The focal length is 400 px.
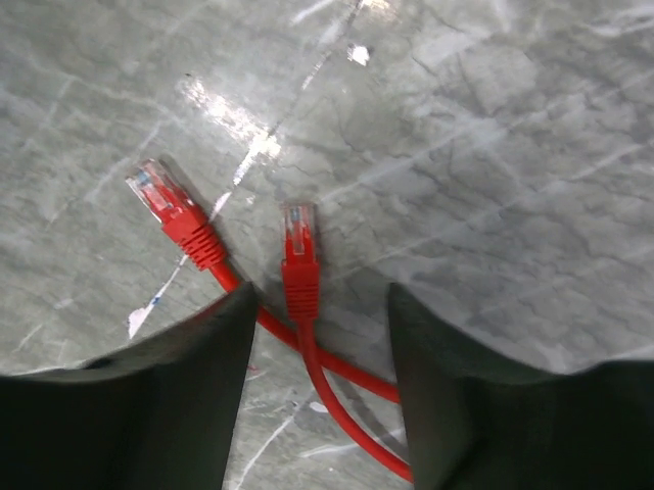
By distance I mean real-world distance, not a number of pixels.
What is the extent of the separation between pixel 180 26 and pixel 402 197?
9.0 centimetres

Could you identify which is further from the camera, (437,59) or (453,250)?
(453,250)

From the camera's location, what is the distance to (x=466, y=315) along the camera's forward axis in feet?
0.49

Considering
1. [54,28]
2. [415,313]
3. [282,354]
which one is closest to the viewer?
[415,313]

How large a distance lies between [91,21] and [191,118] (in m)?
0.04

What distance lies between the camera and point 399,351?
12.4 centimetres

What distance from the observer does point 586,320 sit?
0.14 metres

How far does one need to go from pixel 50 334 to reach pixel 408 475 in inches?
6.90

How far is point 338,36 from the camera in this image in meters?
0.12

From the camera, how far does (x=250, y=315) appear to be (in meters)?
0.14

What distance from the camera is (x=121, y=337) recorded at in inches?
7.02

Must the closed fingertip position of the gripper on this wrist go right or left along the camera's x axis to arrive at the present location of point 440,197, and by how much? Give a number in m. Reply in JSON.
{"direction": "right", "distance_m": 0.041}

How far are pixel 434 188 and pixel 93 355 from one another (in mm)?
170

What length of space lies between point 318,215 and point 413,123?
0.04 m

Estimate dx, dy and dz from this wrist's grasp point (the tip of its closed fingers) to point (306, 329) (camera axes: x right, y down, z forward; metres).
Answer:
(-0.006, 0.014, 0.004)

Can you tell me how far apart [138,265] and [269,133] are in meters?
0.08

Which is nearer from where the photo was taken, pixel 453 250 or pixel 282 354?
pixel 453 250

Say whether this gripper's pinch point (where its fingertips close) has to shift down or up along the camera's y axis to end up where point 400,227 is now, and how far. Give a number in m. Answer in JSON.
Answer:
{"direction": "up", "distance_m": 0.024}

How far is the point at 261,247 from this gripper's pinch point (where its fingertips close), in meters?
0.03

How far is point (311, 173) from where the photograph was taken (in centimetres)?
13.8

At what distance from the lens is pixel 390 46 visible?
120 mm

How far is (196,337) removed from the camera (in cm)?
9.1

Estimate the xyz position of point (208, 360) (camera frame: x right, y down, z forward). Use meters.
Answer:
(-0.030, 0.028, 0.095)

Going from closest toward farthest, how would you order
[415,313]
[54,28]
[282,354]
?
[415,313]
[54,28]
[282,354]

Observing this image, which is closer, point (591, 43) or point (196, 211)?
point (591, 43)

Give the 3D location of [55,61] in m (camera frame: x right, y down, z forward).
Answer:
(-0.096, -0.062, 0.136)

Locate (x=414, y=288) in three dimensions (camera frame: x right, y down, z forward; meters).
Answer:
(0.030, 0.017, 0.149)
